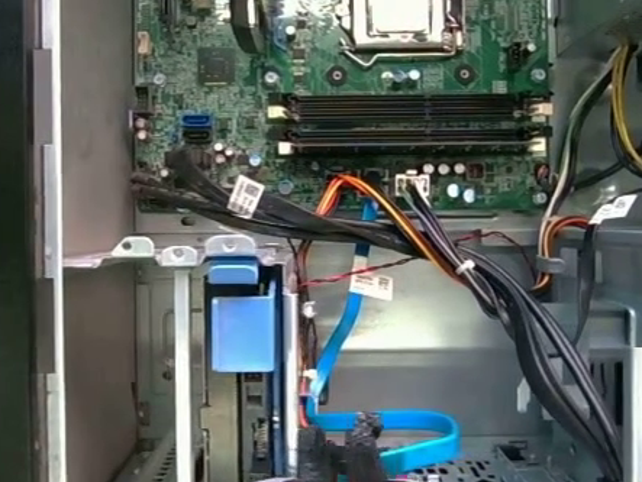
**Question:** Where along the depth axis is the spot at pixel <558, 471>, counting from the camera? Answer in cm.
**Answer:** approx. 33.2 centimetres

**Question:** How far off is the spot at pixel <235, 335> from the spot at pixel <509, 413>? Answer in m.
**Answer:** approx. 0.231 metres

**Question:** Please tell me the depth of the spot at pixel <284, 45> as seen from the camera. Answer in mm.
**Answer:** approx. 332 millimetres

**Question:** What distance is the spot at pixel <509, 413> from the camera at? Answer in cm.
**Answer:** approx. 36.1 centimetres

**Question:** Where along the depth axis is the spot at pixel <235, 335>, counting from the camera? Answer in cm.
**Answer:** approx. 19.9 centimetres

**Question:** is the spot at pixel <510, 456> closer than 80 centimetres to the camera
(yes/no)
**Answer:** yes

